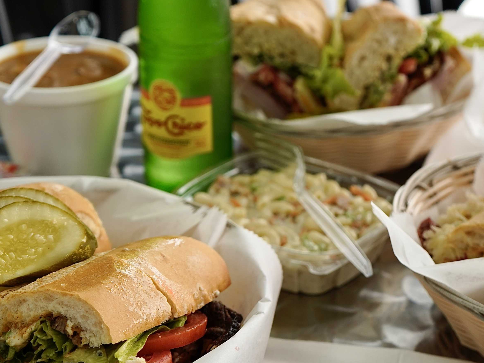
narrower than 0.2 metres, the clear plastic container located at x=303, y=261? Yes.
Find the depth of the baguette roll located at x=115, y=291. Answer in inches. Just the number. 22.5
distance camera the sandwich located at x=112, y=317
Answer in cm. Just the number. 56.1
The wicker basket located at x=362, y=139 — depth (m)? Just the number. 0.804
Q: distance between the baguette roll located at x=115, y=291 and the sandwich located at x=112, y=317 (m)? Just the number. 0.016
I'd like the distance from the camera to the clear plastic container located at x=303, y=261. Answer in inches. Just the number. 27.5
